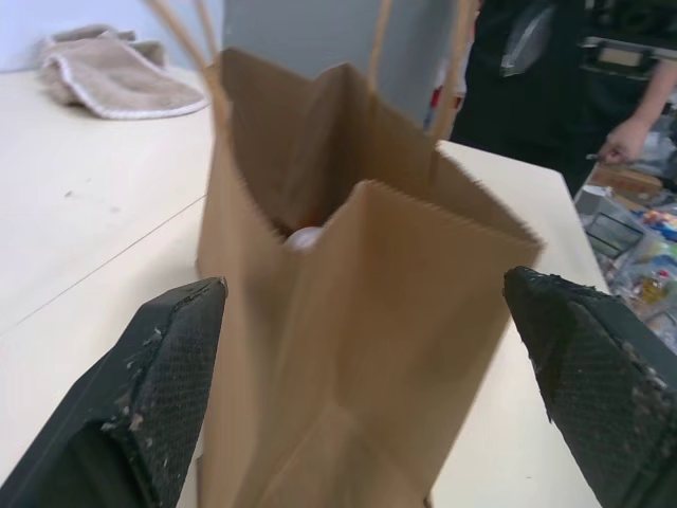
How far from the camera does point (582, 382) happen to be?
72mm

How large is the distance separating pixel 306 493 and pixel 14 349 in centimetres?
17.4

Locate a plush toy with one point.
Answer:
(306, 237)

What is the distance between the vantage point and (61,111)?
0.481 metres

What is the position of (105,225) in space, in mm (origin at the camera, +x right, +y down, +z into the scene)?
(-184, -24, 322)

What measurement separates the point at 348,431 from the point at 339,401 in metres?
0.015

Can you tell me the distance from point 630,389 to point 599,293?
0.072 feet

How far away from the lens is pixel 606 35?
0.209 metres

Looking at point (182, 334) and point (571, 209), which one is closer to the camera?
point (182, 334)

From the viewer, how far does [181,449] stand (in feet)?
0.228

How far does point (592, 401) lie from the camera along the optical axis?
69 mm

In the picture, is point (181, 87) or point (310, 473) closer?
point (310, 473)

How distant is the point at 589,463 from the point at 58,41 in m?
0.748

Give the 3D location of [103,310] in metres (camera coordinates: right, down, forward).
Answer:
(-0.146, 0.033, 0.253)

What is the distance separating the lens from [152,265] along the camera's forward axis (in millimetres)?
296

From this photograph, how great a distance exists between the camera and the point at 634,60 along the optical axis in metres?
0.209

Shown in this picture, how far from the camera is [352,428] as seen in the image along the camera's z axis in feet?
0.636
